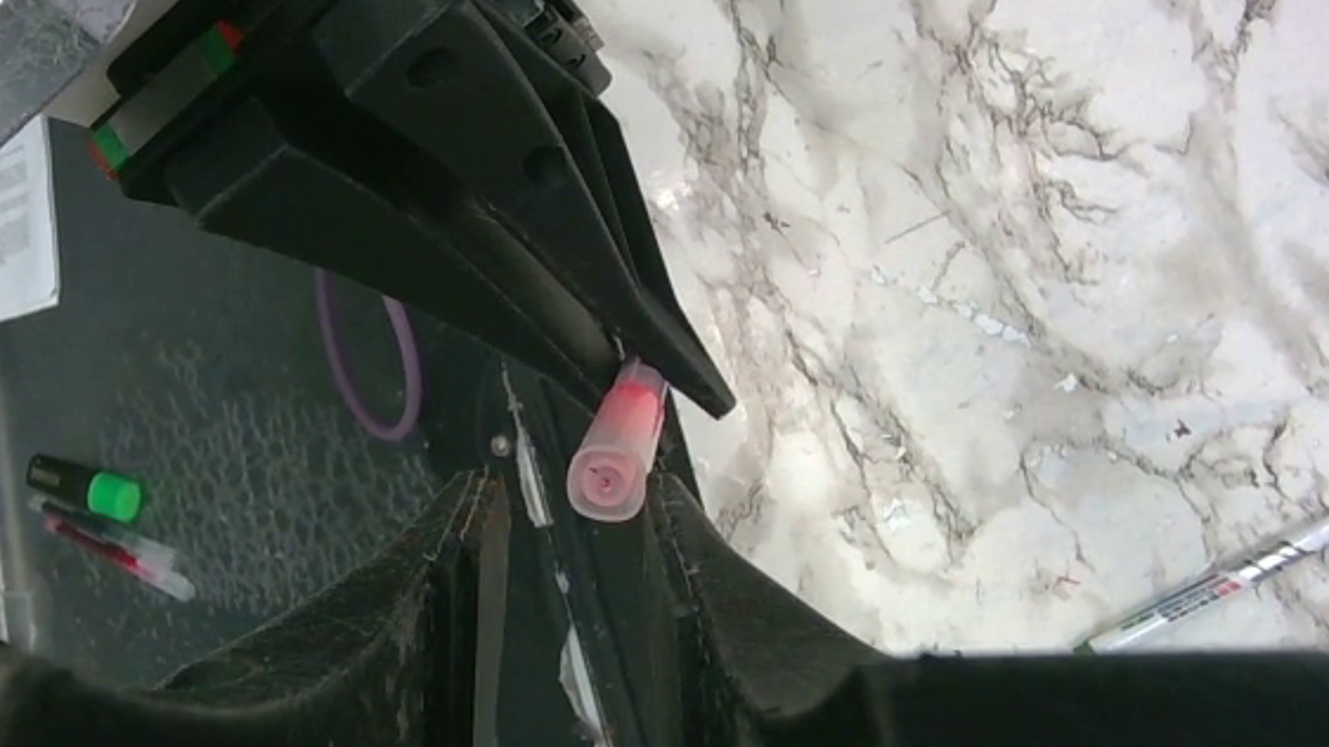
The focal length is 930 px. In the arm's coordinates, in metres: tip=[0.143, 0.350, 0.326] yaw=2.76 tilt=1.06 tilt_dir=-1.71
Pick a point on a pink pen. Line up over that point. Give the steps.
Pink pen: pixel (608, 469)
Going straight down, the gripper lands at: (578, 489)
Error right in the image ≈ 0.004 m
Error up in the image ≈ 0.004 m
Image right, in the arm's axes = (cos(yaw), sin(yaw)) = (cos(2.76), sin(2.76)) = (-0.928, 0.372)
Image up, in the arm's axes = (-sin(yaw), cos(yaw)) = (-0.372, -0.928)
Move = error right × image right + error up × image up = 0.004 × (-0.928, 0.372) + 0.004 × (-0.372, -0.928) = (-0.005, -0.002) m
Target = tip + move = (0.143, 0.350) + (-0.005, -0.002) = (0.138, 0.348) m
Length of the move = √((-0.005)² + (-0.002)²) = 0.005 m
Already lined up (within 0.02 m)? 0.005 < 0.02, so yes
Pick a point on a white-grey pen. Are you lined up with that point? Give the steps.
White-grey pen: pixel (1228, 580)
Going straight down, the gripper lands at: (578, 489)
Error right in the image ≈ 0.140 m
Error up in the image ≈ -0.038 m
Image right, in the arm's axes = (cos(yaw), sin(yaw)) = (cos(2.76), sin(2.76)) = (-0.928, 0.372)
Image up, in the arm's axes = (-sin(yaw), cos(yaw)) = (-0.372, -0.928)
Move = error right × image right + error up × image up = 0.140 × (-0.928, 0.372) + (-0.038) × (-0.372, -0.928) = (-0.116, 0.087) m
Target = tip + move = (0.143, 0.350) + (-0.116, 0.087) = (0.027, 0.437) m
Length of the move = √((-0.116)² + 0.087²) = 0.145 m
Lined up (within 0.02 m)? 0.145 ≥ 0.02, so no
